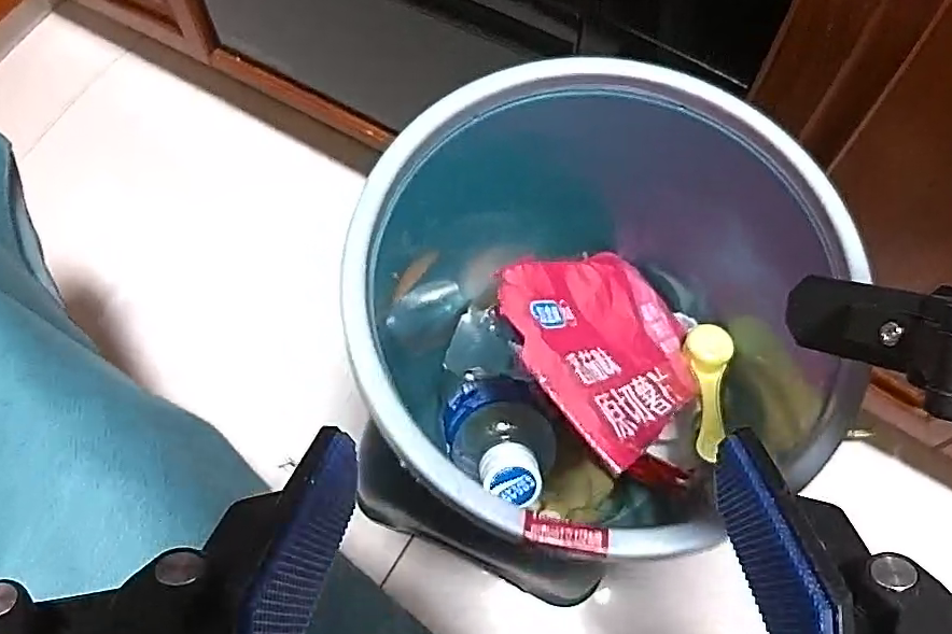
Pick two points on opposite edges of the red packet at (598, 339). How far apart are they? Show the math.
Actual size: about 10.1 cm
Edge pixels: (536, 261), (665, 423)
Size in the image = sqrt((665 - 536)^2 + (423 - 261)^2) = 207 px
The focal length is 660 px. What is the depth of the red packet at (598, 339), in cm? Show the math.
Distance = focal length * actual size / size in the image = 660 * 10.1 / 207 = 32.2 cm
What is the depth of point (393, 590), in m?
0.587
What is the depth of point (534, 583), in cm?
55.4
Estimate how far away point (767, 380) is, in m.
0.354
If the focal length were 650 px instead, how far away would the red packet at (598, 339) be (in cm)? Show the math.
Distance = focal length * actual size / size in the image = 650 * 10.1 / 207 = 31.7 cm
